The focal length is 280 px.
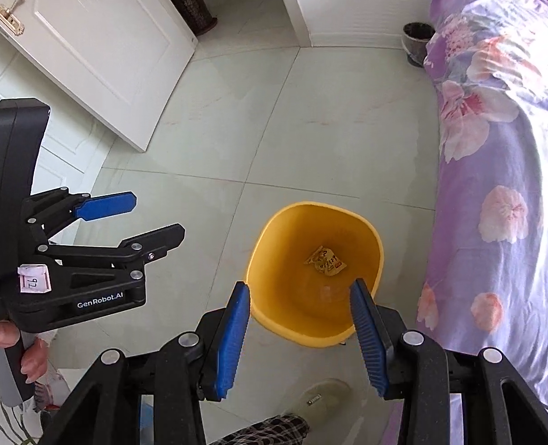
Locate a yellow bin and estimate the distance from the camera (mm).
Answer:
[272,326], 413 mm

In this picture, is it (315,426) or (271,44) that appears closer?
(315,426)

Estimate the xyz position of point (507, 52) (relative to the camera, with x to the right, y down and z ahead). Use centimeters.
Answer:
(41.2, -31.3, 28.4)

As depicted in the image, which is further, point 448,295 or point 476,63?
point 476,63

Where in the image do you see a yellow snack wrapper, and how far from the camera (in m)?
(325, 260), 0.621 m

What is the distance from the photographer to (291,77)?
3.664 feet

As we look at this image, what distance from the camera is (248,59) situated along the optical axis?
1277 mm

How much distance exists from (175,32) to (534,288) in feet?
6.248

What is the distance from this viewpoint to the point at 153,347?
3.009 ft

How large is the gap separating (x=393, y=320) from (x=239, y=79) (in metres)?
1.387

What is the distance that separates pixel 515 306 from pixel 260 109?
1.119m

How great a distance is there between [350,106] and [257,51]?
70.1 centimetres

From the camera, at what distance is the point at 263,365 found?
0.759m

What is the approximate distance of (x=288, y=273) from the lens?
61.4 cm

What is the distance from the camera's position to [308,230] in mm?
563

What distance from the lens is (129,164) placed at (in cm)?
131.8

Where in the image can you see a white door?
[80, 27]

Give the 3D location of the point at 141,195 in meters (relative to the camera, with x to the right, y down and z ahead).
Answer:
(-0.627, -0.122, 1.191)

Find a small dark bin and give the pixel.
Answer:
[416, 41]

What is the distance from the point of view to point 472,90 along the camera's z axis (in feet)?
1.090

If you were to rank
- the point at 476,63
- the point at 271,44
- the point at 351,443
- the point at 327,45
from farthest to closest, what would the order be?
the point at 271,44, the point at 327,45, the point at 351,443, the point at 476,63
